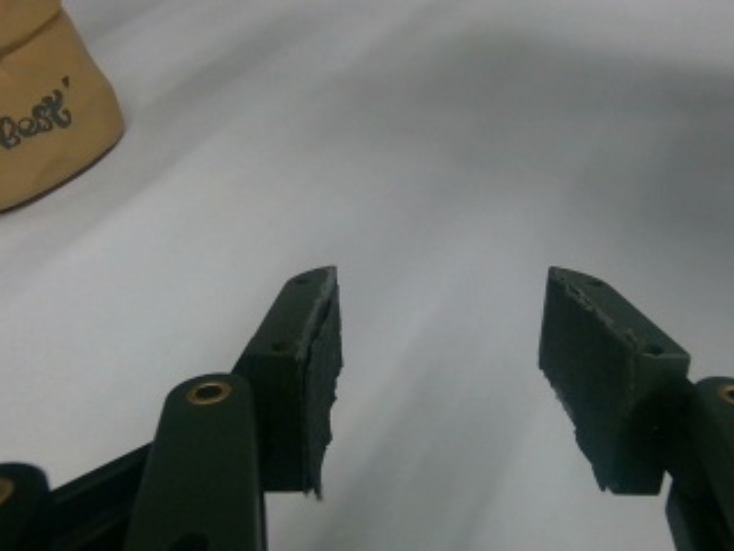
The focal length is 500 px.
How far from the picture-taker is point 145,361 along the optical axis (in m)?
0.177

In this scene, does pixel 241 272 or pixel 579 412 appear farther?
pixel 241 272

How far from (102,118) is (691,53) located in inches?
12.43

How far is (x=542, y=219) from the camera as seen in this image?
0.695 ft

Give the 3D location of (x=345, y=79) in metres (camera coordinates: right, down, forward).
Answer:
(-0.011, -0.103, 0.262)

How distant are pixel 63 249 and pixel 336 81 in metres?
0.149

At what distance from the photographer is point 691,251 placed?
20.3cm

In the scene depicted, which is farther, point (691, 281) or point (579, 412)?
point (691, 281)

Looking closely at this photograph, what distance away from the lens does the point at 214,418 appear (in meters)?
0.066

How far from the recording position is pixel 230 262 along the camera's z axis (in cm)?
19.9

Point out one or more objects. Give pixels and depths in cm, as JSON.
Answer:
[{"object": "cup", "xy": [5, 118], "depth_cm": 18.6}]

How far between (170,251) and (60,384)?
0.198 feet

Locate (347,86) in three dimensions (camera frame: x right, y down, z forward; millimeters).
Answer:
(-10, -98, 259)

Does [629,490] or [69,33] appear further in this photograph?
[69,33]

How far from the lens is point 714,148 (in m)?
0.237

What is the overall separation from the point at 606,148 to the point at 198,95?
20.4cm

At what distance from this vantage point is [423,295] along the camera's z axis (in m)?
0.192

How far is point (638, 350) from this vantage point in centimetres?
7.0
